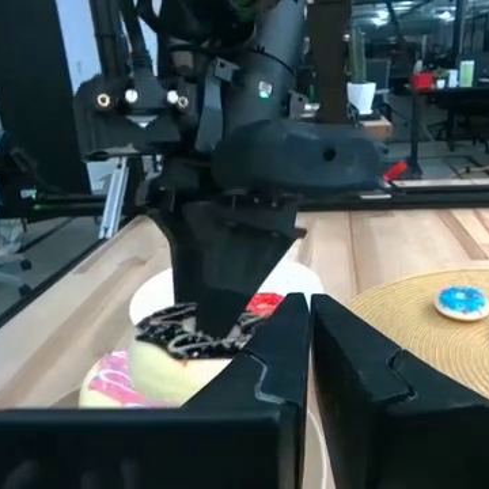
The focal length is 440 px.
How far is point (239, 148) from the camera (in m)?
0.168
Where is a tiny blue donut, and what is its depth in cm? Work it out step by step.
Location: (461, 303)
Endpoints: (436, 303), (488, 303)
Apparent span = 488 - 436 = 52 px
True span: about 4.7 cm
Distance from the camera = focal length * true span / apparent span = 440 * 4.7 / 52 = 39.8 cm
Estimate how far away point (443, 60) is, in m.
3.841
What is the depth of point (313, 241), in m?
0.636
